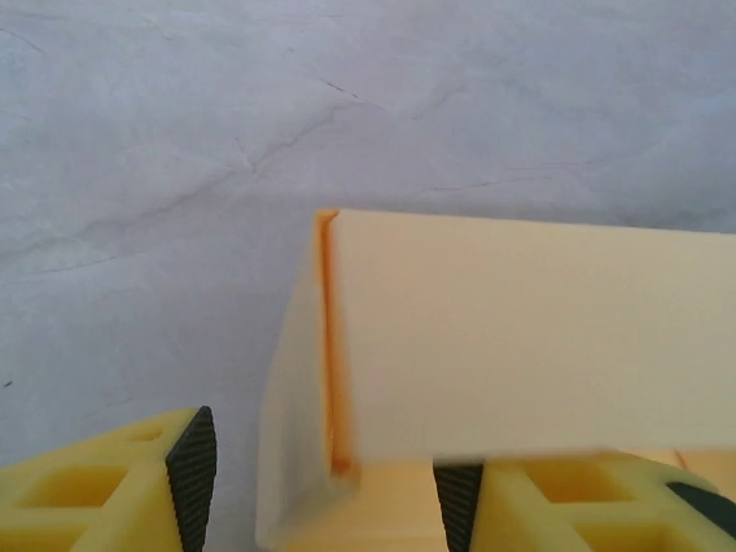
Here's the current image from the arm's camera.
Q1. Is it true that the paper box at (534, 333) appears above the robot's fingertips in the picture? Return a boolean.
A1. True

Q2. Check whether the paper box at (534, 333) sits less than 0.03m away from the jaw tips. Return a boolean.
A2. False

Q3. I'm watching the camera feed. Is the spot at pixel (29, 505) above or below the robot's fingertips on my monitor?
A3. Below

